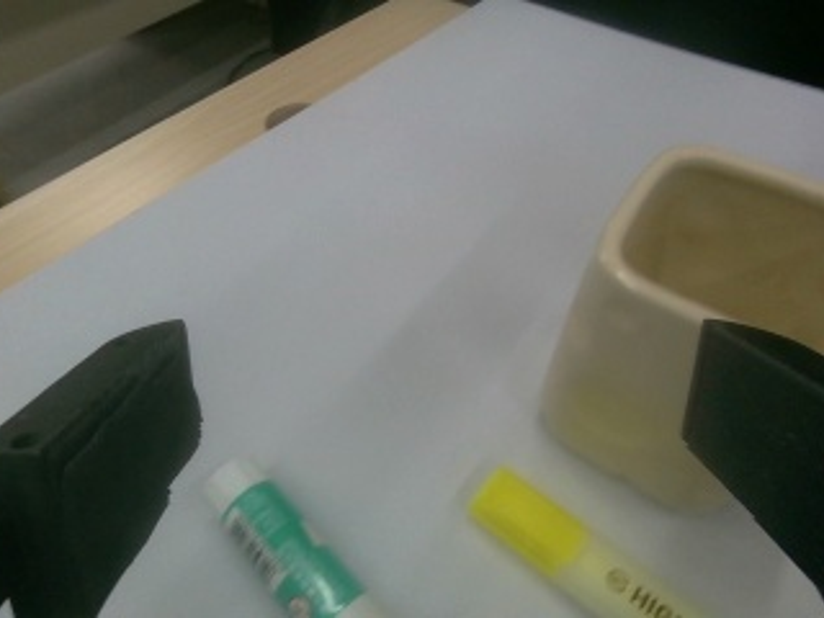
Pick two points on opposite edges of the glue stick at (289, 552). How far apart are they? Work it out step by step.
Real size ≈ 2.3 cm
Edge pixels: (262, 576), (313, 533)
Size in pixels = √((313 - 262)² + (576 - 533)²) = 67 px
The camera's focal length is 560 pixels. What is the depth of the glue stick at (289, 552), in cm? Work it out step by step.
Depth = focal length × real size / size in pixels = 560 × 2.3 / 67 = 19.2 cm
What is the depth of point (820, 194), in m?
0.182
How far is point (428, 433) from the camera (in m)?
0.248
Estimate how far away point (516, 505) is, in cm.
21.4
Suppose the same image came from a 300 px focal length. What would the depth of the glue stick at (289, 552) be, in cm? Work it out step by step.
Depth = focal length × real size / size in pixels = 300 × 2.3 / 67 = 10.3 cm
